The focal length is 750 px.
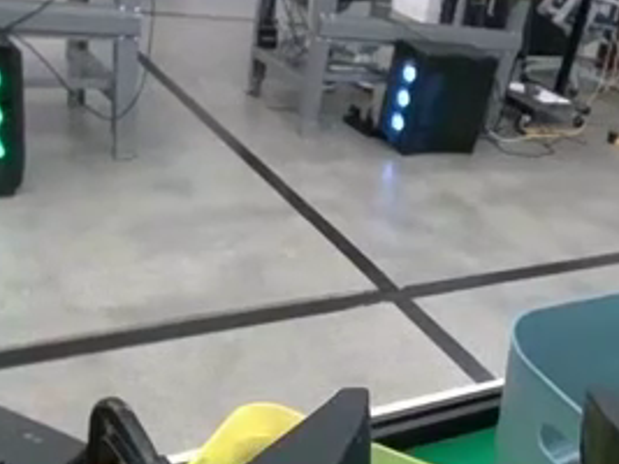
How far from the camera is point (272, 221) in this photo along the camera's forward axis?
8.589ft

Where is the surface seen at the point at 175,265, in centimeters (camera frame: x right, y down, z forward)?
(-38.3, 10.3, 226.3)

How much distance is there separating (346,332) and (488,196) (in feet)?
4.246

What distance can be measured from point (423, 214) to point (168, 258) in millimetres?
1006

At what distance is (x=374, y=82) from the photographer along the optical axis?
349.6cm

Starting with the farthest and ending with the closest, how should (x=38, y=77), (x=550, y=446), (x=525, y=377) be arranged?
1. (x=38, y=77)
2. (x=550, y=446)
3. (x=525, y=377)

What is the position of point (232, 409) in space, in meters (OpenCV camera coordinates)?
(-0.169, 0.404, 1.716)

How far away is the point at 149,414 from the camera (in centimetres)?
167.2

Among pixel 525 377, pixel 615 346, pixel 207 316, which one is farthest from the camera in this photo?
pixel 207 316

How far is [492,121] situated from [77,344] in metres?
2.444

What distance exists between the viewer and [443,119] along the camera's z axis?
3355mm

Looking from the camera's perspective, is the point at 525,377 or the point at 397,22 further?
the point at 397,22

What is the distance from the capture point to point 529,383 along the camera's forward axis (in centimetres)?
37.8

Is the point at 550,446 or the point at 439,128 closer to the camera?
the point at 550,446

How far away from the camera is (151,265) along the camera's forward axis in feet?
7.371

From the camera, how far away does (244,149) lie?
10.395 feet

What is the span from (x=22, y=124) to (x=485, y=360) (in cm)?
160.7

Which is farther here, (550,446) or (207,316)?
(207,316)

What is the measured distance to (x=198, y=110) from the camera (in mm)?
3514

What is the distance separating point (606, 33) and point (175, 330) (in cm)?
404.7

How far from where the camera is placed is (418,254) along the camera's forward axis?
2540 mm

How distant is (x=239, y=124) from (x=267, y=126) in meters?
0.122

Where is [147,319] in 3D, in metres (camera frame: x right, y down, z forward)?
(-0.413, 0.230, 2.009)
